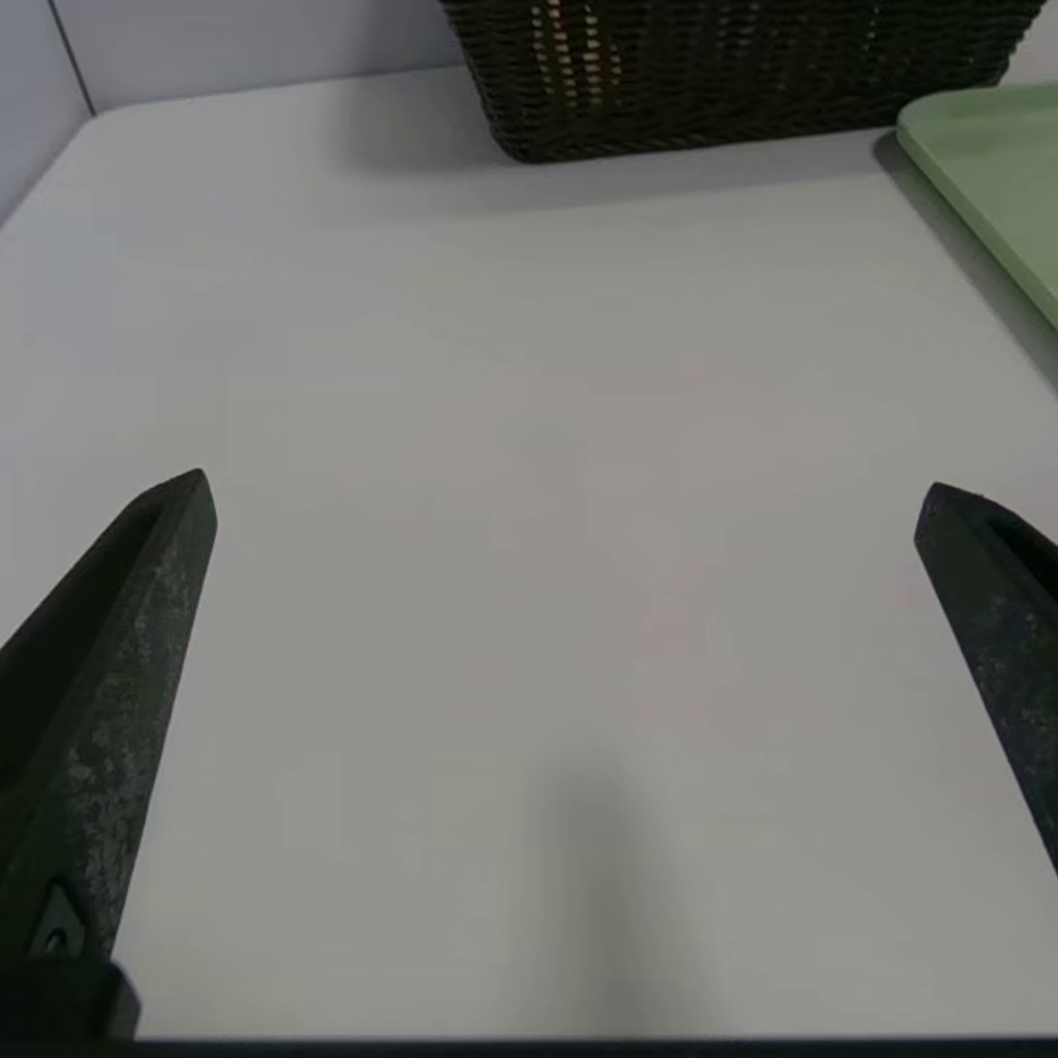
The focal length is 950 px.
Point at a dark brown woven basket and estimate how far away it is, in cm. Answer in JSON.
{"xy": [613, 75], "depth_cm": 41.1}
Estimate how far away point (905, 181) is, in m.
0.396
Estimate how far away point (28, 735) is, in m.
0.079
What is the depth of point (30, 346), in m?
0.379
